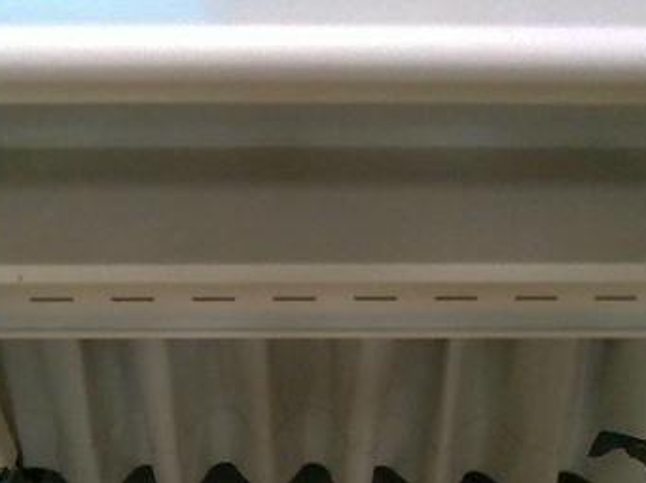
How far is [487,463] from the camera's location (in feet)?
3.088

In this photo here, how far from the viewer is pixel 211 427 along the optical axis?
90.1 centimetres

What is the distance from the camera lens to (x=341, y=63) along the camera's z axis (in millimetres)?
326

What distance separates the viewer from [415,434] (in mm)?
905

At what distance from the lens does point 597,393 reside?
96.0 cm

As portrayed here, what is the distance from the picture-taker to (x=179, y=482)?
860mm

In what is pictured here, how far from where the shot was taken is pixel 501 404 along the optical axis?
0.946 meters

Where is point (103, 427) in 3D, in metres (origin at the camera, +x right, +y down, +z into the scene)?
(-0.268, 0.226, 0.887)

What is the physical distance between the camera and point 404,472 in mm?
919

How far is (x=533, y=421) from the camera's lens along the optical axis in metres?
0.919

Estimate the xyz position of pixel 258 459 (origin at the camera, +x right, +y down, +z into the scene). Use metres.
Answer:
(-0.075, 0.254, 0.861)
